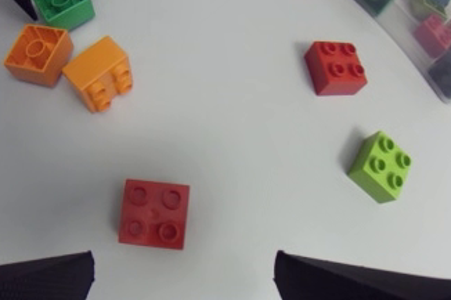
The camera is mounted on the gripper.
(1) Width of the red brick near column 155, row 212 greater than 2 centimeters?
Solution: yes
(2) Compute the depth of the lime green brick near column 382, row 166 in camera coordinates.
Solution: 16.0 centimeters
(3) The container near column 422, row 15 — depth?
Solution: 16.2 centimeters
